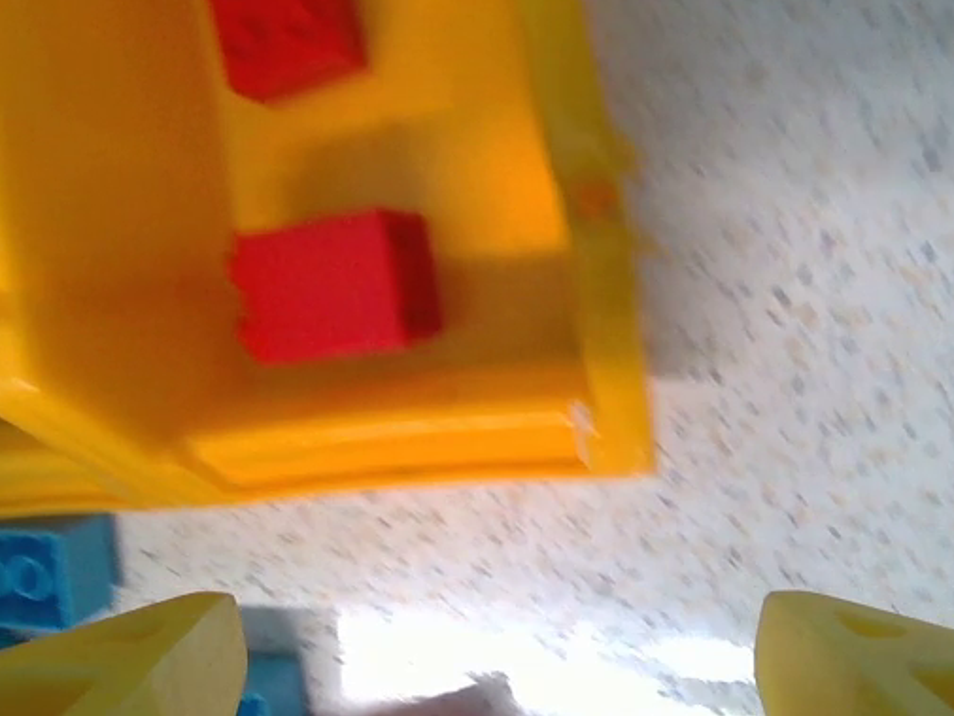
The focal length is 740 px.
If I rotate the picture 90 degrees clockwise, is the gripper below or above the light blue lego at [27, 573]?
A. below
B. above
A. below
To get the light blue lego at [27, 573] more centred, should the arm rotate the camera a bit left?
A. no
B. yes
B. yes
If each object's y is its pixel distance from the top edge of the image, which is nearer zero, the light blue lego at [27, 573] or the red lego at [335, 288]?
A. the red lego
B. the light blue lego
A. the red lego
